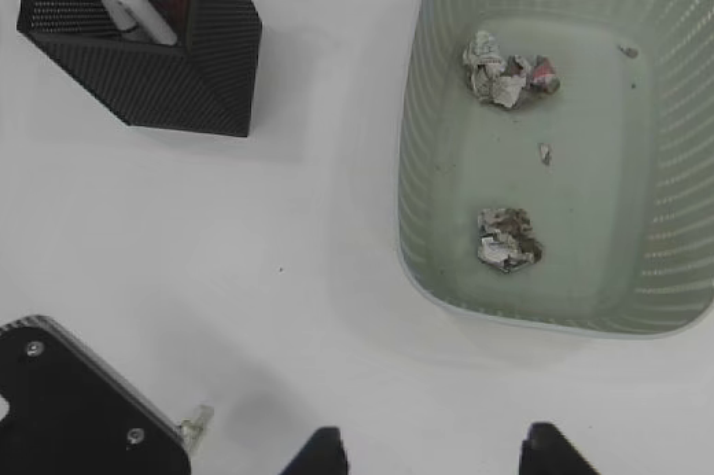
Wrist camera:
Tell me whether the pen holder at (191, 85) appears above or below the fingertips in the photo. above
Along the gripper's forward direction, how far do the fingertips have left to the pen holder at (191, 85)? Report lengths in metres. 0.243 metres
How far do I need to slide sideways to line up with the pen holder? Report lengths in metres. left: 0.110 metres
